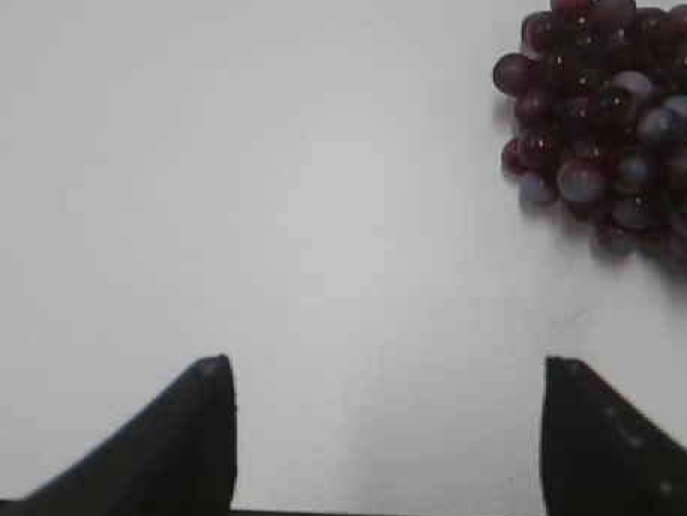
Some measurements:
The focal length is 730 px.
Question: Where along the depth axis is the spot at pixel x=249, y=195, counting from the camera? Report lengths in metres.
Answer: 0.358

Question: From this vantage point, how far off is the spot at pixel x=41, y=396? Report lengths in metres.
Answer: 0.355

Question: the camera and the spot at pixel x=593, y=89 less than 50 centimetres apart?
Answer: yes

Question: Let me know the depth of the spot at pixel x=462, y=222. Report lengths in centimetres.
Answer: 34.6

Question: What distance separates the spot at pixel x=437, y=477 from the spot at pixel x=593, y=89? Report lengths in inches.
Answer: 7.2

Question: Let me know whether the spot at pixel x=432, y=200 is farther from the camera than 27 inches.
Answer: no

